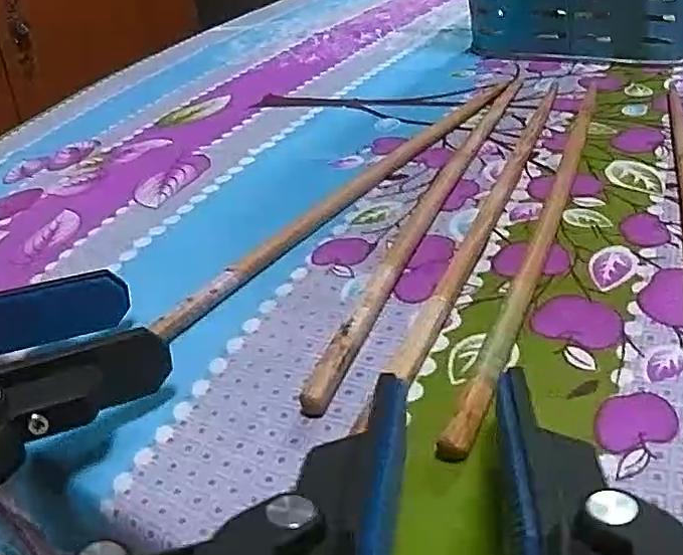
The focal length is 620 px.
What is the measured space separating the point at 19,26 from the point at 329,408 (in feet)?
2.994

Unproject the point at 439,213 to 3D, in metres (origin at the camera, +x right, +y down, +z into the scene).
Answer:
(0.033, -0.022, 0.208)

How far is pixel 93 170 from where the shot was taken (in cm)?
31.8

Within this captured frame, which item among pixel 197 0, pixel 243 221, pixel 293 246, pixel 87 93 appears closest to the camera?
pixel 293 246

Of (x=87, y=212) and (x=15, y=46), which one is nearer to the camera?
(x=87, y=212)

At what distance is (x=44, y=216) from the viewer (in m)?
0.282

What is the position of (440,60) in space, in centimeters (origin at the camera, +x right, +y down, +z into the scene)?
(5.8, -13.4, 36.1)

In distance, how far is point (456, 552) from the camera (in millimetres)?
106

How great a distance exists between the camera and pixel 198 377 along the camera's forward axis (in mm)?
163

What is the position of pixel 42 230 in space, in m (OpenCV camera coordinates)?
(-0.142, -0.020, 0.267)

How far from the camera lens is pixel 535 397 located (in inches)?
5.22

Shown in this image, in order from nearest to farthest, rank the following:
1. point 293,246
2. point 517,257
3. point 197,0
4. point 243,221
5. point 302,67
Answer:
point 517,257 < point 293,246 < point 243,221 < point 302,67 < point 197,0

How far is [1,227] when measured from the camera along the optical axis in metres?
0.284

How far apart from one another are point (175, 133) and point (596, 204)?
239 millimetres

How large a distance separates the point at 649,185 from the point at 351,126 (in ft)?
0.482

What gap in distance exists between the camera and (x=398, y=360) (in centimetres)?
14.8

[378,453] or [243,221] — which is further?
[243,221]

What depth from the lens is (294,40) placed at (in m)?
0.489

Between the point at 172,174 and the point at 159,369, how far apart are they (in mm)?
158

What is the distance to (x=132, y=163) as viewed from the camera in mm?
315

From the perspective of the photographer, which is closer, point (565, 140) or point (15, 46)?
point (565, 140)

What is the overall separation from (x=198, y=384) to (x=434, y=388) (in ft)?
0.206

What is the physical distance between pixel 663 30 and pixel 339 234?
0.230m
